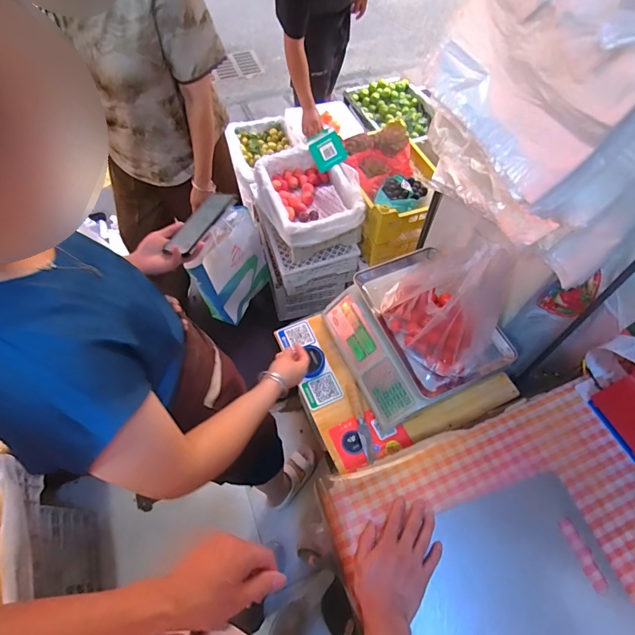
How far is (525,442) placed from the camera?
0.684 meters

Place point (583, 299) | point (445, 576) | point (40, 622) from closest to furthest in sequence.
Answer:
1. point (40, 622)
2. point (445, 576)
3. point (583, 299)

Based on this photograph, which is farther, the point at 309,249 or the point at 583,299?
the point at 309,249

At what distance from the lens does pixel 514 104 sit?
508mm

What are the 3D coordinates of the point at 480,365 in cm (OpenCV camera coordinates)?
(34.6, 10.2, 82.2)

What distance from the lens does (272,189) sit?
1323mm

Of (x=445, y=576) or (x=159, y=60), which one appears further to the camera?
(x=159, y=60)

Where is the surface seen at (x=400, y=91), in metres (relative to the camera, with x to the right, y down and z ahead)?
(0.406, -1.103, 1.887)

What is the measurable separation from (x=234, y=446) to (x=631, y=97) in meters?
0.641

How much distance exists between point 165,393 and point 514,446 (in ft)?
1.936

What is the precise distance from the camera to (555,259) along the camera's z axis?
2.084ft

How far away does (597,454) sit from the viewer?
0.679m

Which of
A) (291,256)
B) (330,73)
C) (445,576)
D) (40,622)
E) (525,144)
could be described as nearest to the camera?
(40,622)

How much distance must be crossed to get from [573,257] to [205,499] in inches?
53.65

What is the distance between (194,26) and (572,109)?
2.558ft

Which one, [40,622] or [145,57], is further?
[145,57]

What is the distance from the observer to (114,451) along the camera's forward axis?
16.84 inches

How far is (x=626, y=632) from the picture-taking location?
1.806 ft

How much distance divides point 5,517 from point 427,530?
0.996m

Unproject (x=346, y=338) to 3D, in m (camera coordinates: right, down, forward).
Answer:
(0.070, 0.050, 0.924)

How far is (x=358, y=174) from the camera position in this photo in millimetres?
1339

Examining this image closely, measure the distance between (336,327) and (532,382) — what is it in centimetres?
49.5

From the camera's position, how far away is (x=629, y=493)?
64.8 centimetres
